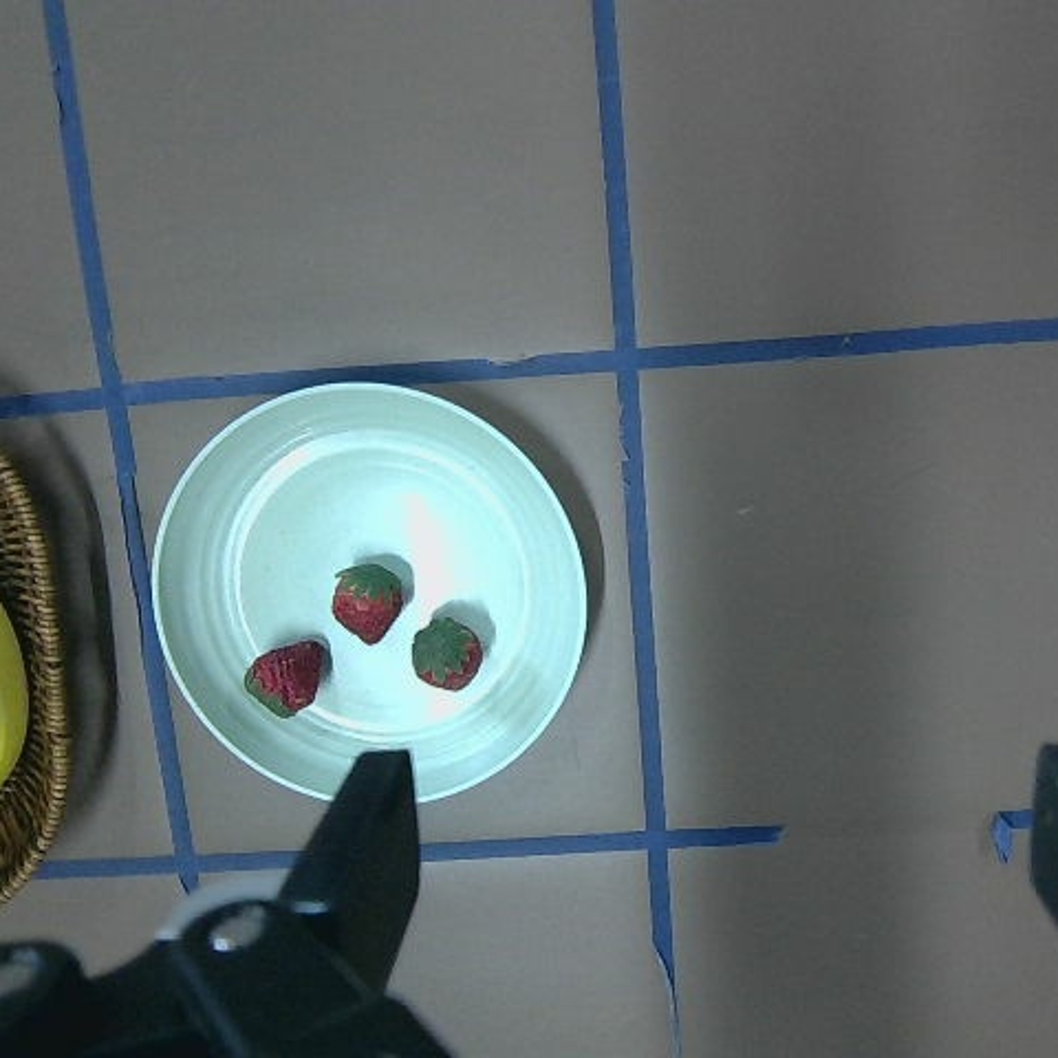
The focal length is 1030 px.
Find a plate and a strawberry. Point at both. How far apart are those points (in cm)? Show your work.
Plate: pixel (329, 479), depth ≈ 48.2 cm
Strawberry: pixel (369, 596), depth ≈ 45.8 cm
Difference across the image ≈ 5.9 cm
Depth difference = 48.2 − 45.8 = 2.4 cm
Total distance = √(difference across the image² + depth difference²) = √(5.9² + 2.4²) = 6.4 cm
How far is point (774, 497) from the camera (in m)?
0.484
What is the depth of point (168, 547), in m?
0.472
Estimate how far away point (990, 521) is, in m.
0.484
